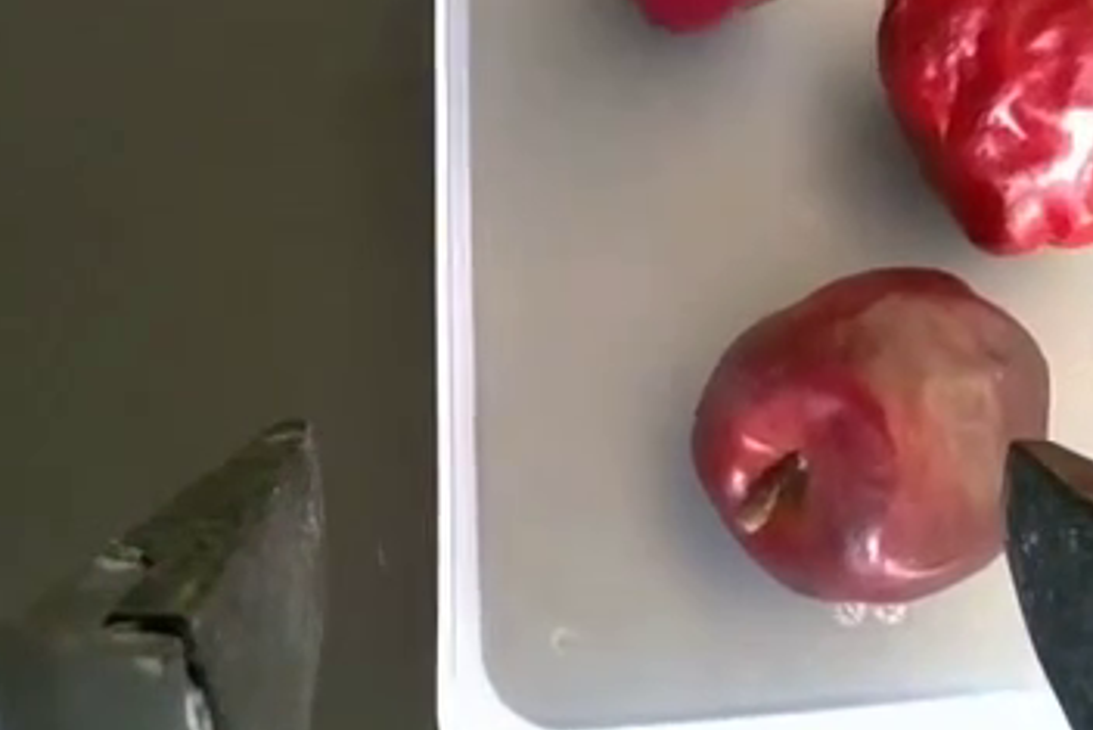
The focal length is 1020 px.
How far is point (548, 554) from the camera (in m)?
0.235
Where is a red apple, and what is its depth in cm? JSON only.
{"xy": [880, 389], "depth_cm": 19.1}
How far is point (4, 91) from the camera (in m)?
0.250
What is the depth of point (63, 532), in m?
0.225
